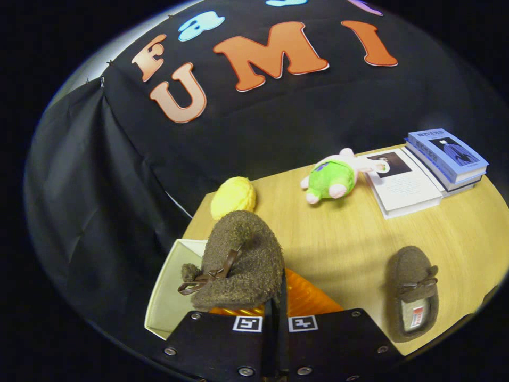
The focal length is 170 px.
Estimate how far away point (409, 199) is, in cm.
31.5
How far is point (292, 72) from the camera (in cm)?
45.5
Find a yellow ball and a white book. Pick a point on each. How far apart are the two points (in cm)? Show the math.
Yellow ball: pixel (233, 196), depth ≈ 50.8 cm
White book: pixel (402, 182), depth ≈ 36.1 cm
Gap in the image plane ≈ 45.0 cm
Depth gap = 50.8 − 36.1 = 14.7 cm
Straight-line distance = √(gap in the image plane² + depth gap²) = √(45.0² + 14.7²) = 47.3 cm
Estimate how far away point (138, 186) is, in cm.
72.5
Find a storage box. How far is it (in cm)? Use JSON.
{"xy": [165, 297], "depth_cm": 21.0}
